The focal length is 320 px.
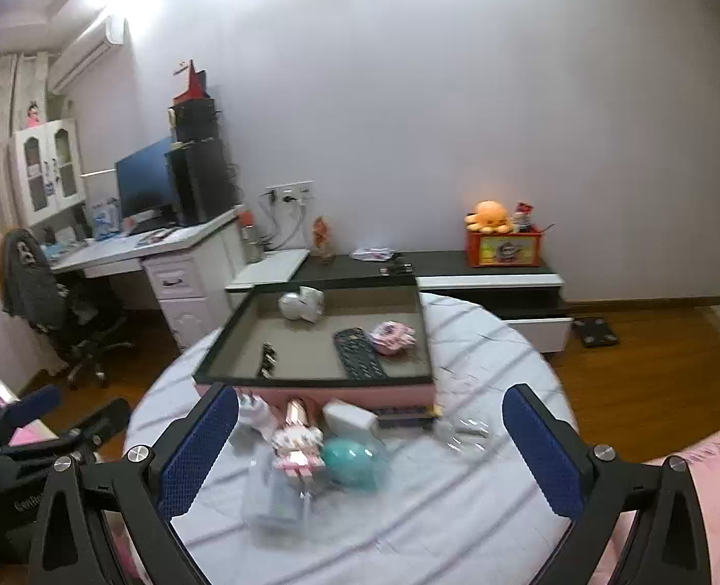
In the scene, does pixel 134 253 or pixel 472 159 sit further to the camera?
pixel 472 159

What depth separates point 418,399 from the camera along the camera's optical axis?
0.314m

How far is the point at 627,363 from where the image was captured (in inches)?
44.64

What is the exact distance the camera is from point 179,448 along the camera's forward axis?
0.224ft

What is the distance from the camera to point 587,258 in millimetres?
1420

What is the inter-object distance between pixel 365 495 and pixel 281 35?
5.590 feet

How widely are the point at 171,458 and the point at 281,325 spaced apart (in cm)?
45.5

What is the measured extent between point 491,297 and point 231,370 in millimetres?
1082

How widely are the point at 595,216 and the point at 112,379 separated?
2935mm

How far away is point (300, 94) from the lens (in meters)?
1.258

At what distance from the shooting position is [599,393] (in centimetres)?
103.8

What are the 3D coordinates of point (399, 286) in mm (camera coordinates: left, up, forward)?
(-64, 9, 512)

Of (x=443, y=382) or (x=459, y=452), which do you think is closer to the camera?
(x=459, y=452)

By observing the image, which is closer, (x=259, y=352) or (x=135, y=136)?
(x=259, y=352)

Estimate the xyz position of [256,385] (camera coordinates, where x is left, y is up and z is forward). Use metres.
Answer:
(0.114, -0.102, 0.325)

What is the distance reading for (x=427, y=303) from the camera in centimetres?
52.3

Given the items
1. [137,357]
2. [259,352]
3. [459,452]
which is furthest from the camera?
[137,357]

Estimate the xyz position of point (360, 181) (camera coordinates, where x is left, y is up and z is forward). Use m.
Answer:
(-0.002, 0.524, 1.437)

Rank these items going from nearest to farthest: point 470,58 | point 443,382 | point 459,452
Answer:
point 459,452 → point 443,382 → point 470,58

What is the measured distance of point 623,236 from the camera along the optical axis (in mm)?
1314

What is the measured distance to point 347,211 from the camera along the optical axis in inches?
59.51

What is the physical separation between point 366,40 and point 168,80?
111.5cm

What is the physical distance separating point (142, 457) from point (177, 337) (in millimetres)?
1536
